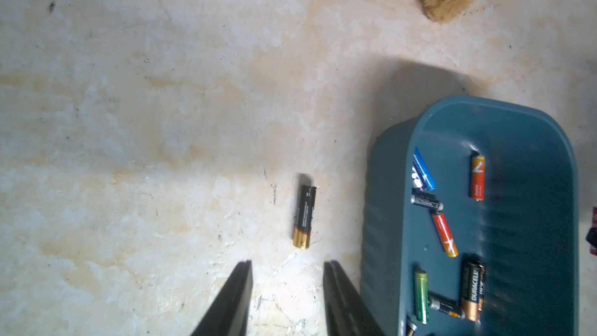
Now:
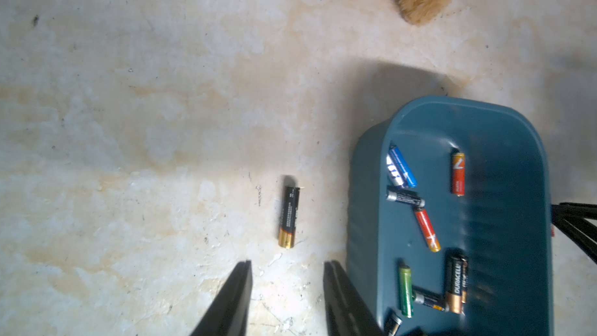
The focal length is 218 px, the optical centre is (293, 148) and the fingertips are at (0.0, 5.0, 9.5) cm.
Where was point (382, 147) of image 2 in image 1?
[408, 148]
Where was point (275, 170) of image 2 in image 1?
[291, 168]
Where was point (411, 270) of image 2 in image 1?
[427, 275]
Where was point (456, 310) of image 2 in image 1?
[472, 318]
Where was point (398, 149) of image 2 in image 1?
[417, 150]
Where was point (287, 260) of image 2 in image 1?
[302, 261]
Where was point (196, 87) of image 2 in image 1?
[212, 81]
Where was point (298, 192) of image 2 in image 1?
[315, 192]
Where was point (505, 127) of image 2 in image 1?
[532, 130]
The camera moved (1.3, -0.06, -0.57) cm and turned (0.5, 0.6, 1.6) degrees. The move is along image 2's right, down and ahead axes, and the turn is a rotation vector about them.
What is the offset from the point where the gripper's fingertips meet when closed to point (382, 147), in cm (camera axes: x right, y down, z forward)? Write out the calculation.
In image 1: (408, 148)
Lens distortion: small
With the camera's turn undone = (408, 148) rotated by (-0.5, -0.6, -1.6) degrees = (405, 147)
Disparity in x = 405 - 382 = 23 px
Pixels from centre = 405 - 293 = 112 px
Depth = (focal length * move right - pixels from centre * move ahead) / disparity = (218 * 1.3 - 112 * (-0.57)) / 23 = (283.4 - (-63.84)) / 23 = 347.24 / 23 = 15.1 cm
Right of the camera = (x - centre x) * depth / focal length = (382 - 293) * 15.1 / 218 = 6.2 cm
Down from the camera = (y - centre y) * depth / focal length = (147 - 148) * 15.1 / 218 = -0.1 cm
From the fingertips = (right, down, depth) - fingertips = (6.2, -0.1, 15.1) - (0.0, 5.0, 9.5) = (6.2, -5.1, 5.6) cm
Between the fingers? no
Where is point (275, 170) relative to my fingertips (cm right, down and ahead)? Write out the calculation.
In image 1: (291, 168)
Lens distortion: small
With the camera's turn undone = (291, 168) rotated by (-0.5, -0.6, -1.6) degrees = (289, 170)
Disparity in x = 289 - 275 = 14 px
Pixels from centre = 289 - 293 = -4 px
Depth = (focal length * move right - pixels from centre * move ahead) / disparity = (218 * 1.3 - (-4) * (-0.57)) / 14 = (283.4 - 2.28) / 14 = 281.12 / 14 = 20.1 cm
Right of the camera = (x - centre x) * depth / focal length = (275 - 293) * 20.1 / 218 = -1.7 cm
Down from the camera = (y - centre y) * depth / focal length = (170 - 148) * 20.1 / 218 = 2.0 cm
From the fingertips = (right, down, depth) - fingertips = (-1.7, 2.0, 20.1) - (0.0, 5.0, 9.5) = (-1.7, -3.0, 10.6) cm
Between the fingers? no
